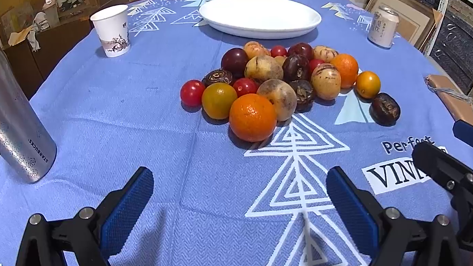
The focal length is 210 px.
Prompt: In the OpenGL convention, where the camera looks down the negative z axis, which object has the more negative z value, the large orange located at column 253, row 118 or the paper cup located at column 111, row 30?
A. the paper cup
B. the large orange
Response: A

Prompt: If you walked around to the far side and faced the camera, would the paper cup located at column 111, row 30 be on your left or right relative to the large orange located at column 253, row 118?
A. right
B. left
Response: A

Prompt: Suppose a caption reads 'the paper cup located at column 111, row 30 appears on the right side of the large orange located at column 253, row 118'. Is the caption correct?
A. yes
B. no
Response: B

Prompt: In a depth map coloured red for near and blue for far, would the large orange located at column 253, row 118 be bluer than the paper cup located at column 111, row 30?
A. no
B. yes
Response: A

